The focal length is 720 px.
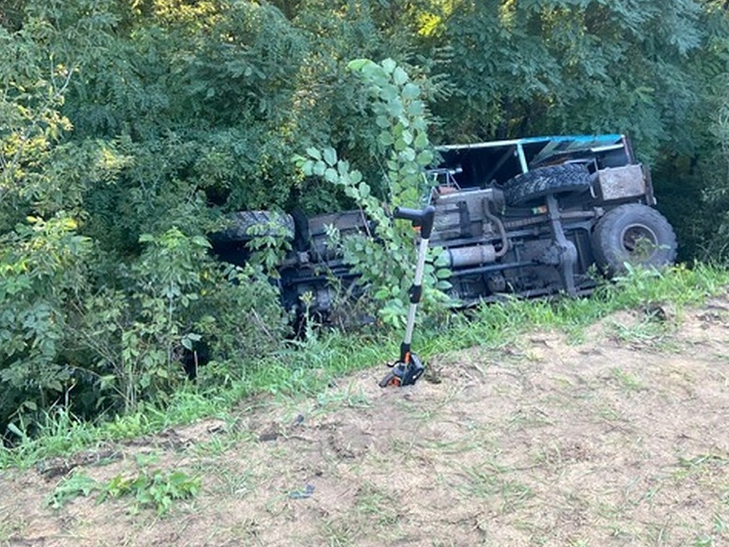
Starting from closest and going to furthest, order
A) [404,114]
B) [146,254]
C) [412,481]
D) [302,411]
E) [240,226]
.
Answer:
1. [412,481]
2. [302,411]
3. [404,114]
4. [146,254]
5. [240,226]

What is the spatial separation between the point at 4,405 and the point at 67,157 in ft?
6.14

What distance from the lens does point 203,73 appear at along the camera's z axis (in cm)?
738

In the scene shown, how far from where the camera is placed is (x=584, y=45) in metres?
9.46

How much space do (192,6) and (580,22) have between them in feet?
16.7

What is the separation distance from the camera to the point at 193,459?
337 cm

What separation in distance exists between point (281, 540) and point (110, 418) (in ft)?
6.90

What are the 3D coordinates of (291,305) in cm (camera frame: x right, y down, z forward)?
(-72, 32, 722)

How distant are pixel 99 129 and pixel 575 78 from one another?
6307mm

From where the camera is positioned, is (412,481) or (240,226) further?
(240,226)

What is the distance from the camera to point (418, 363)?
4.00m

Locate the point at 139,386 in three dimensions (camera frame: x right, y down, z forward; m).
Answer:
(-1.39, 0.70, 4.51)

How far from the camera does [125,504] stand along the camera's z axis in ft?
9.93

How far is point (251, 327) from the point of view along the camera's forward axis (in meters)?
5.41

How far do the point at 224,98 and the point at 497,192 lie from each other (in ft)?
10.1

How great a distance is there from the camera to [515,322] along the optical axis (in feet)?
16.3

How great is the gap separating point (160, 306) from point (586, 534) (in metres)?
3.15

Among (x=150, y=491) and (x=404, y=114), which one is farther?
(x=404, y=114)

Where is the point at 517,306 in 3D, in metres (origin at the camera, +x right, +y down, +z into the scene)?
(1.13, 0.24, 5.37)

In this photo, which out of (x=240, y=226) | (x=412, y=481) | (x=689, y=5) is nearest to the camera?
(x=412, y=481)

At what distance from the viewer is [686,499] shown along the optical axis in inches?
111

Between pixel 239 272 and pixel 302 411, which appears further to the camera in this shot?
pixel 239 272

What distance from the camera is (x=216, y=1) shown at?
9.00m
